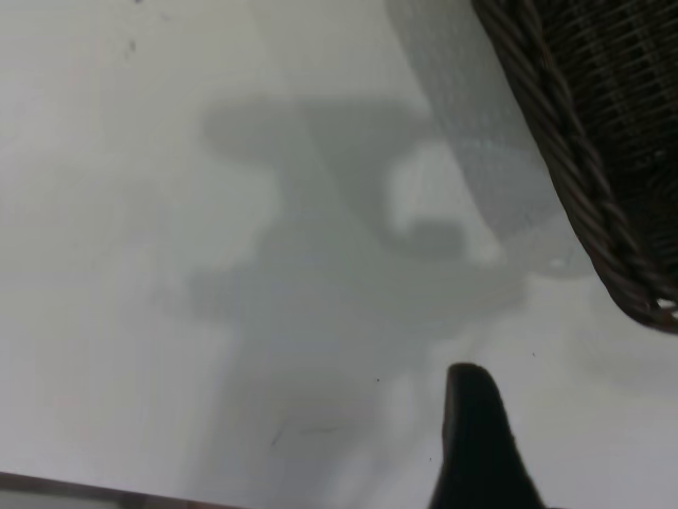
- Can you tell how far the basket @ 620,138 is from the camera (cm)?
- Measured from the camera, the basket @ 620,138 is 31 cm away.
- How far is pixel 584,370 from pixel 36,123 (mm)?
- From pixel 584,370 to pixel 36,123 it is 287 mm.
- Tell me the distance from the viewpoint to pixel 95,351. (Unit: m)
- From where the picture was taken, pixel 95,351 is about 0.32 m away.
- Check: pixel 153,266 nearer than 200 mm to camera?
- no
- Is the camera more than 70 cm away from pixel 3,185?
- no
